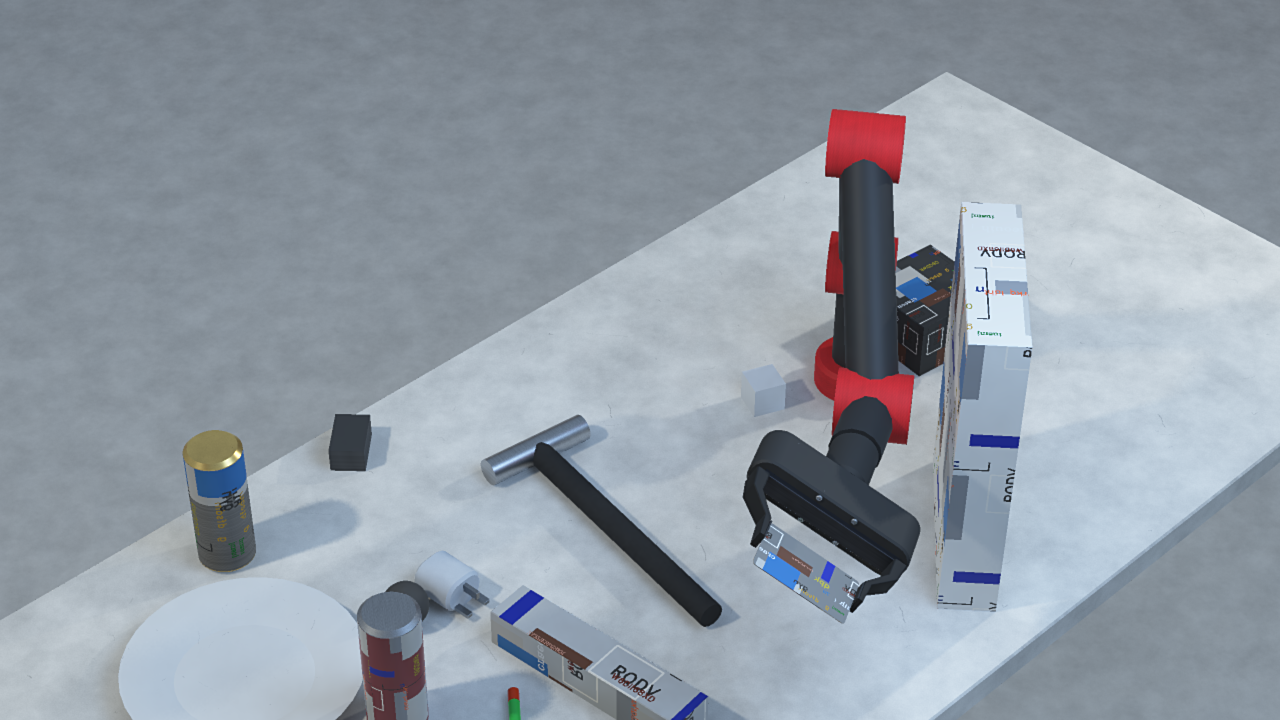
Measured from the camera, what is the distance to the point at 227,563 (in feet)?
7.359

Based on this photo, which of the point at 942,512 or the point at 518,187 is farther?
the point at 518,187

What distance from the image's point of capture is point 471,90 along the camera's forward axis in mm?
4441

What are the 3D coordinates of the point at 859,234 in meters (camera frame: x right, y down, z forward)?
(0.189, -0.108, 2.117)

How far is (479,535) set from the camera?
2294mm

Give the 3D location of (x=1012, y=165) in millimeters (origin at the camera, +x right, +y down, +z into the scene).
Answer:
(416, -217, 2752)

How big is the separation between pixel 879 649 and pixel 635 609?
0.222 m

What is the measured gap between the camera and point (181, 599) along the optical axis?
7.230 ft

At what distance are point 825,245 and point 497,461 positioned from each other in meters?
0.501

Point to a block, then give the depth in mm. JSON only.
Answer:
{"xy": [763, 390], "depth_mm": 2406}

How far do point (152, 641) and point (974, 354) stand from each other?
76.1 centimetres

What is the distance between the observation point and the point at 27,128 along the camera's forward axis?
4.343 meters

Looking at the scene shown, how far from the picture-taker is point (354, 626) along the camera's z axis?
2179mm

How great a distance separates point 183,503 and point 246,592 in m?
1.427

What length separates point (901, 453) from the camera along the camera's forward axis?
2.384 metres

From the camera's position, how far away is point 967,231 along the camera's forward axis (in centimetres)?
214.1

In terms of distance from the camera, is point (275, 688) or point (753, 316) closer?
point (275, 688)

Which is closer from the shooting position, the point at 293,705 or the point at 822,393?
the point at 293,705

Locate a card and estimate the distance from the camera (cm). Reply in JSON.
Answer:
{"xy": [806, 573], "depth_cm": 191.6}
